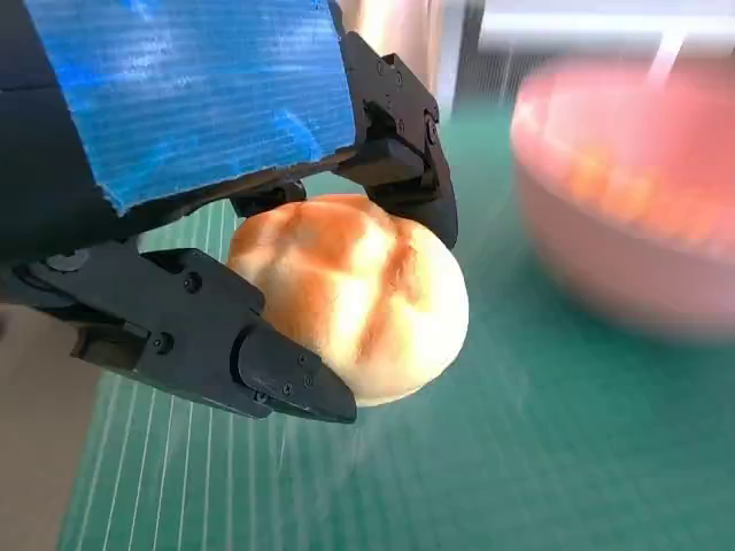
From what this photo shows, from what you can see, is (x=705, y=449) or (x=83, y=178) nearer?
(x=83, y=178)

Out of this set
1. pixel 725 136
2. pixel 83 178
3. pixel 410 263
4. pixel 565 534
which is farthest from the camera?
pixel 725 136

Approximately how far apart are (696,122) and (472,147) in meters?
0.18

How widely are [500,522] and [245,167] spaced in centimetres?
18.3

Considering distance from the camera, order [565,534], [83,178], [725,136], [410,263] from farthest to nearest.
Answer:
[725,136] → [565,534] → [410,263] → [83,178]

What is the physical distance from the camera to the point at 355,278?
11.4 centimetres

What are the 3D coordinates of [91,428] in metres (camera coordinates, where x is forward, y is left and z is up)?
(0.215, 0.132, -0.072)

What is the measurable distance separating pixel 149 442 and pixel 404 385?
15.3 cm

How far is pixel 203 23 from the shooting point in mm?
59

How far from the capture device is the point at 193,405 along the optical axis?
0.22 metres

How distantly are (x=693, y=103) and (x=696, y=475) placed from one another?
0.23 m

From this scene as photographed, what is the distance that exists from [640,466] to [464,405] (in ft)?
0.27

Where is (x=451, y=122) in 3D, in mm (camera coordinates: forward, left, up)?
(474, -91, 165)

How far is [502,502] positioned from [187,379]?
162 millimetres

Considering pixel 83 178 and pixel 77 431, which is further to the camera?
pixel 77 431

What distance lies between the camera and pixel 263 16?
0.07 meters

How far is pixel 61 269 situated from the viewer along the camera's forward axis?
0.06m

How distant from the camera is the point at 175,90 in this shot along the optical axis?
5.7cm

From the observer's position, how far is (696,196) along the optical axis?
1.002 ft

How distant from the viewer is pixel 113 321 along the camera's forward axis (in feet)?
0.23

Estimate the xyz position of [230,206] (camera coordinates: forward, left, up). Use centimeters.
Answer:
(35.7, 10.8, 5.8)

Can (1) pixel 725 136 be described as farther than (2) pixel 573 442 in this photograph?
Yes

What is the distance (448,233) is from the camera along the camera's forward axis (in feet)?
0.46
